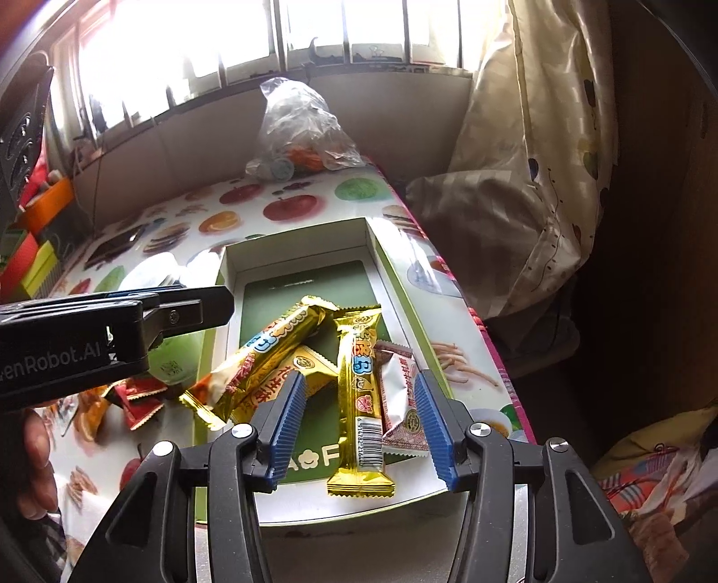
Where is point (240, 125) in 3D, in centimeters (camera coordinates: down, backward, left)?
(-40.2, -48.1, 26.3)

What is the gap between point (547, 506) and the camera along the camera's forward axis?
44 mm

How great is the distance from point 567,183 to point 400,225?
357 mm

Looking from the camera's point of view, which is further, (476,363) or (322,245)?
(322,245)

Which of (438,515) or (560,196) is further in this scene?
(560,196)

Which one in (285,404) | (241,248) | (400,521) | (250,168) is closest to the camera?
(285,404)

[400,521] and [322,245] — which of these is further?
[322,245]

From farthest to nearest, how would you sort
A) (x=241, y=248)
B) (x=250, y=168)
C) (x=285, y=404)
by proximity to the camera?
(x=250, y=168) → (x=241, y=248) → (x=285, y=404)

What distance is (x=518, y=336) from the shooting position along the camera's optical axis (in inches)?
20.97

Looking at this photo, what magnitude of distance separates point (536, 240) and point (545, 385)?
402mm

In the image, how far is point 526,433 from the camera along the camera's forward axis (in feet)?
0.476

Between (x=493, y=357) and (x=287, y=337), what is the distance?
0.152 meters

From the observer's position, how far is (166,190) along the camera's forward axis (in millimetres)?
527

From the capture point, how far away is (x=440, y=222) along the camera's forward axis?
553 millimetres

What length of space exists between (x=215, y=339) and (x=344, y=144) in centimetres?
39.1

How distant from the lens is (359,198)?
377 millimetres

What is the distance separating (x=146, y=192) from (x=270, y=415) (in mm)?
737

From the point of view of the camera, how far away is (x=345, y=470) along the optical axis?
0.128 metres

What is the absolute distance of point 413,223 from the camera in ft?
1.065

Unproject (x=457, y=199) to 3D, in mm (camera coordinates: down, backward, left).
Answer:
(-218, -514, -206)

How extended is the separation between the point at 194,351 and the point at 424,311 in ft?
0.618

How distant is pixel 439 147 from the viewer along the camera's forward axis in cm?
58.1

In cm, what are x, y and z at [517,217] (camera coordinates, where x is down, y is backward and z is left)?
(-17.4, -46.1, -31.6)
